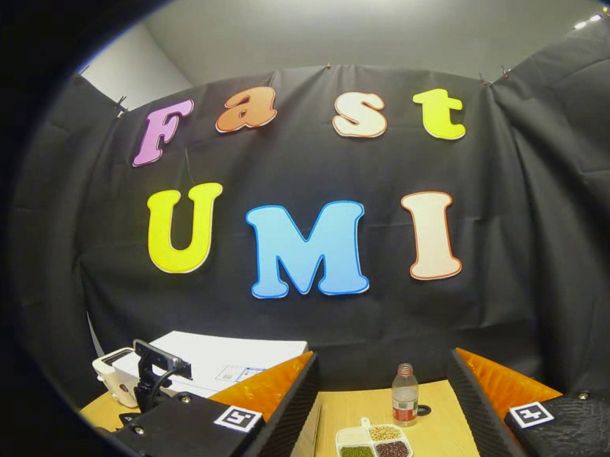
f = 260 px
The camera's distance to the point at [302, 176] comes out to 0.74 metres.
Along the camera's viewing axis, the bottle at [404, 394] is 0.38 metres out.
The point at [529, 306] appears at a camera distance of 0.50 metres.
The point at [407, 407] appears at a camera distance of 0.38 metres.
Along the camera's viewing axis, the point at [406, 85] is 0.76 metres out.
